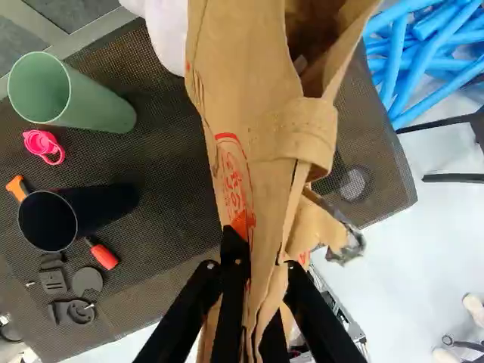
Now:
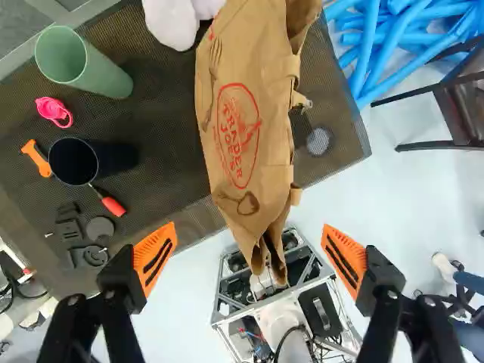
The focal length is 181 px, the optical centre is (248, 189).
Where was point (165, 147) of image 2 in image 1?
[170, 189]
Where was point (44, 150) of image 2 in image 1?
[31, 188]
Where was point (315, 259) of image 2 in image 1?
[339, 311]
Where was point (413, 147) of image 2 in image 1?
[440, 178]
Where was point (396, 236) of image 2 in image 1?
[424, 275]
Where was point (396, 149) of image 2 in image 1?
[423, 179]
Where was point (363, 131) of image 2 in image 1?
[408, 174]
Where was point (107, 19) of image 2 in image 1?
[111, 43]
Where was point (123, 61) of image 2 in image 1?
[127, 91]
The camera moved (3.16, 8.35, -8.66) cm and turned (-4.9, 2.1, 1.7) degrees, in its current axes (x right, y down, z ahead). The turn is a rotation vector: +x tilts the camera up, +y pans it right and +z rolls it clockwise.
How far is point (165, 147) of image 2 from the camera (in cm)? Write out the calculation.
In image 1: (170, 189)
Lens distortion: small
Corrected for the turn = (170, 189) rotated by (4.9, -2.1, -1.7) degrees = (162, 176)
Shift in y = 176 − 147 = 29 px
Pixels from centre = 176 − 189 = -13 px
Depth = (focal length × move down − pixels from centre × move ahead) ÷ shift = (181 × 8.35 − (-13) × (-8.66)) ÷ 29 = (1511.35 − 112.58) ÷ 29 = 1398.77 ÷ 29 = 48.2 cm
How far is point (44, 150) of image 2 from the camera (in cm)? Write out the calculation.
In image 1: (31, 188)
Lens distortion: too large to triangulate
Depth by eye ≈ 45.7 cm
